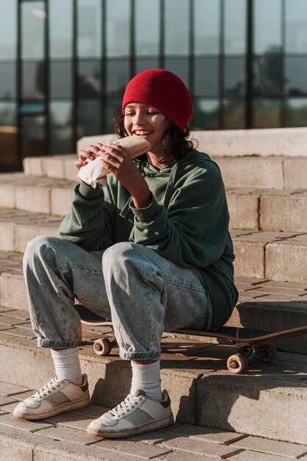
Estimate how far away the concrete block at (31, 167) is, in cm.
1502.9
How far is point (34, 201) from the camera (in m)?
11.887
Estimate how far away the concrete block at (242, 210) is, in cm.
890.0
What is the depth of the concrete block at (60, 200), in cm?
1115.3
